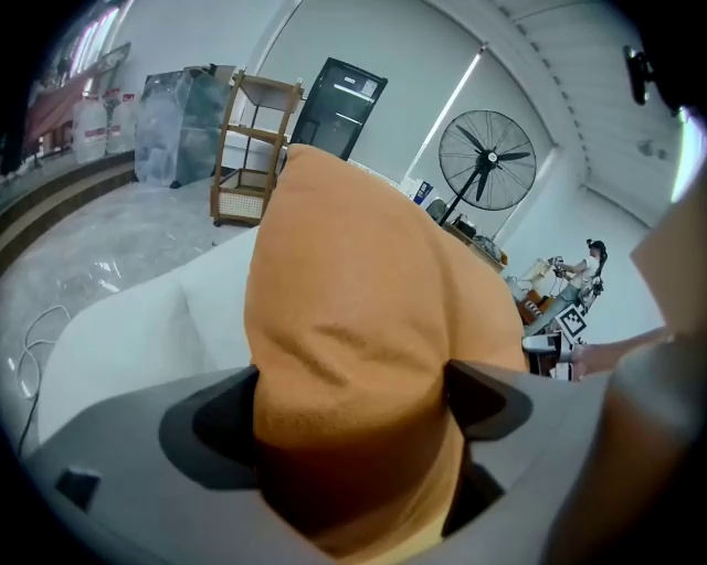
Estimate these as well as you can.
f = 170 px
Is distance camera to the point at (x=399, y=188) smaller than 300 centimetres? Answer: yes
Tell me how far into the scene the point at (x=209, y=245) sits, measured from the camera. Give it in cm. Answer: 55.4 centimetres
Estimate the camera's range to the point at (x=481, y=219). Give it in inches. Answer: 74.9 inches
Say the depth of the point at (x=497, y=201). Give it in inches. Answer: 37.0 inches
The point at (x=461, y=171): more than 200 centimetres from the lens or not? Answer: no
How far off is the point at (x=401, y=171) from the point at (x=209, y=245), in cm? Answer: 178.2 centimetres
